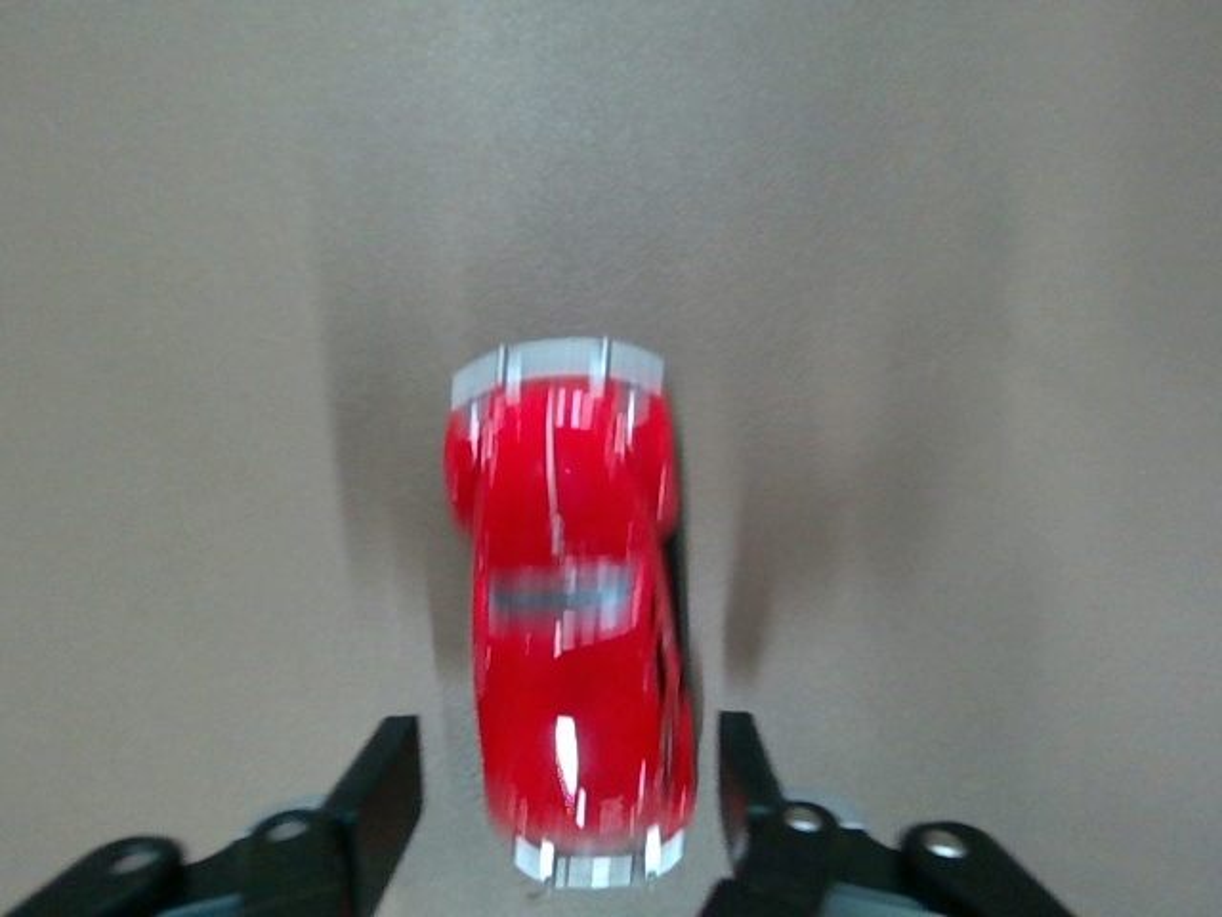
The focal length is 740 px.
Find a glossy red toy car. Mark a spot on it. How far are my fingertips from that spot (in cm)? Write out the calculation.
Where the fingertips would meet: at (570, 746), depth ≈ 16.4 cm
Glossy red toy car: at (569, 652), depth ≈ 13.9 cm
Forward = object depth - fingertip depth = 13.9 - 16.4 = -2.5 cm
Right of the fingertips ≈ 0.2 cm
Down from the fingertips ≈ -2.7 cm
Straight-line distance = √(forward² + right² + down²) = √((-2.5)² + 0.2² + (-2.7)²) = 3.7 cm
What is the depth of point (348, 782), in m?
0.129
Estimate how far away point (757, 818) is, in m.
0.117
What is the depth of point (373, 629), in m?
0.169
